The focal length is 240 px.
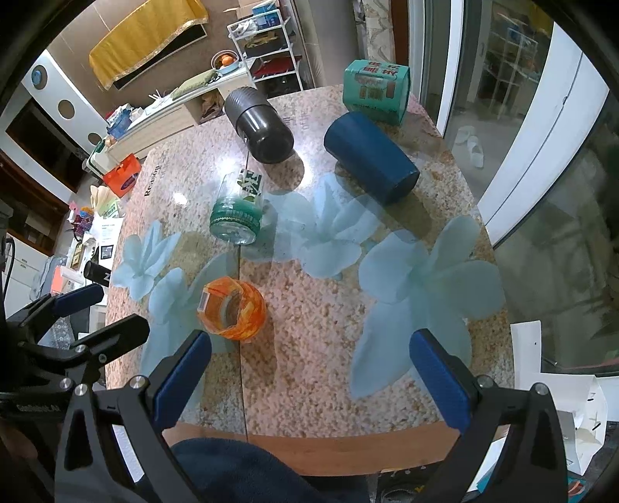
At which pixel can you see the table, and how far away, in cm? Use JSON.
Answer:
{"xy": [310, 348], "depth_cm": 25.0}

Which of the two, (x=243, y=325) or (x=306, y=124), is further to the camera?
(x=306, y=124)

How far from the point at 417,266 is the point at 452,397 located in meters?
0.207

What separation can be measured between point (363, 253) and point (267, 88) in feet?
5.774

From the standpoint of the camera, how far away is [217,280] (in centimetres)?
24.4

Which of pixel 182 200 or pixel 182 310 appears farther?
pixel 182 200

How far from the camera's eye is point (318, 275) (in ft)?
0.905

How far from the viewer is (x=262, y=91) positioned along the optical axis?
137.8cm

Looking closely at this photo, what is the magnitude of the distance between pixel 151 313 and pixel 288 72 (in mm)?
1593

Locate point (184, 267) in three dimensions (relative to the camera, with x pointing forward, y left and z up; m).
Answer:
(0.321, 0.190, -0.007)

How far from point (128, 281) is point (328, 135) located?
16.44 inches

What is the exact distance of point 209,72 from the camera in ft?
4.124

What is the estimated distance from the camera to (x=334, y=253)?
0.922ft

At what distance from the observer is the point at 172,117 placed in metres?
1.448

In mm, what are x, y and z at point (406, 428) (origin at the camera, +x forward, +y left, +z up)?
(197, -102, -180)

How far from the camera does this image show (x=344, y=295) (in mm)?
262

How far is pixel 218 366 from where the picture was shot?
26.2cm

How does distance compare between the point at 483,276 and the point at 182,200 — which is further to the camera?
the point at 182,200
